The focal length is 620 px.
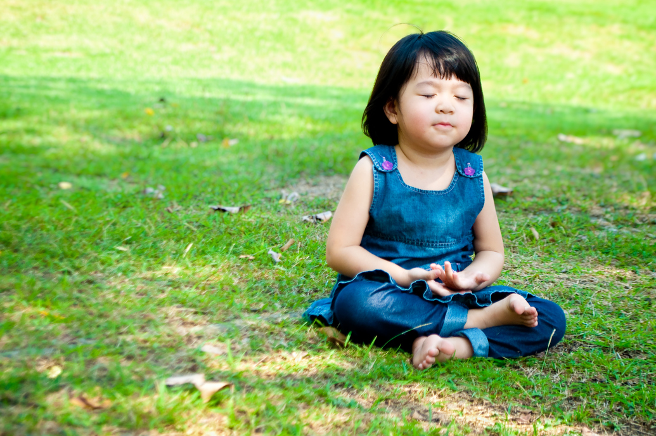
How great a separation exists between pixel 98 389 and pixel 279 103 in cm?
565

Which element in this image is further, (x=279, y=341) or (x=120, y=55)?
(x=120, y=55)

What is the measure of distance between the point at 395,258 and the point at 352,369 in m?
0.52

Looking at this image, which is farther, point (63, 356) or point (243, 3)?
point (243, 3)

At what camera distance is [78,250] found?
9.32 ft

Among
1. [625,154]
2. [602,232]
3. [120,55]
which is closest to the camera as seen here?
[602,232]

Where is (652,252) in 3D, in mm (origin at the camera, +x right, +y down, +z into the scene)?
(1699, 179, 3256)

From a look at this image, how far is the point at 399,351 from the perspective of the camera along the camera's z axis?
86.9 inches

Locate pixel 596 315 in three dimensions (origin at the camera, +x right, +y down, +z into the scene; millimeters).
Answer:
(1097, 396, 2551)

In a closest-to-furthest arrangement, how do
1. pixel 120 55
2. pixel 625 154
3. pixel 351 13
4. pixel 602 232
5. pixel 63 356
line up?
pixel 63 356 → pixel 602 232 → pixel 625 154 → pixel 120 55 → pixel 351 13

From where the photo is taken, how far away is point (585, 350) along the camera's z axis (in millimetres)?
2286

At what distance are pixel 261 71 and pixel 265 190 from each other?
18.5 ft

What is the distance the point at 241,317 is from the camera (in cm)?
235

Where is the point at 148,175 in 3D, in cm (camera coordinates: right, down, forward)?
(-129, -31, 446)

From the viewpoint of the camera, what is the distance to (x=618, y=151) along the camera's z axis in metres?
5.84

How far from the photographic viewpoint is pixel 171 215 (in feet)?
11.5

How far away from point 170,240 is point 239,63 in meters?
7.20

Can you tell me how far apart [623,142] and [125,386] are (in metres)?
5.86

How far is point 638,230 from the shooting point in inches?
143

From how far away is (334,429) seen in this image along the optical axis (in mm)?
1699

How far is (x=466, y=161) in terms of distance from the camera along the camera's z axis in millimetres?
2495

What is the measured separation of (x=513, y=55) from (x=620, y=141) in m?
5.38

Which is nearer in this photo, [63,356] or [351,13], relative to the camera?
[63,356]
